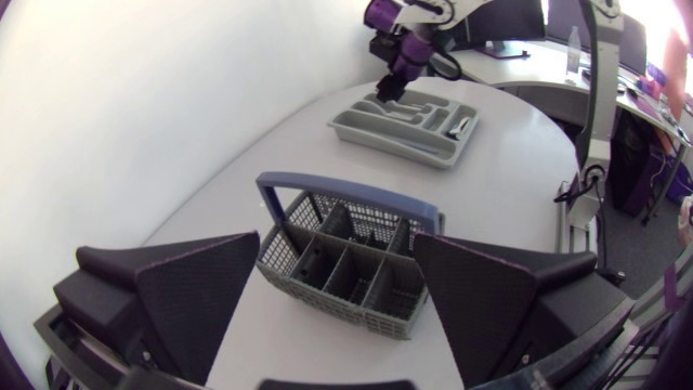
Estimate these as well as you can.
sensor-to-spot at column 166, row 100 distance (cm) = 54.0
the spot at column 364, row 222-the spot at column 181, row 144 closer to camera = spot at column 364, row 222
farther object (the spot at column 446, row 109 | the spot at column 532, row 168) = spot at column 446, row 109
depth to the spot at column 531, row 118 (cm) = 57.2
the spot at column 467, row 252 depth (cm) = 6.5
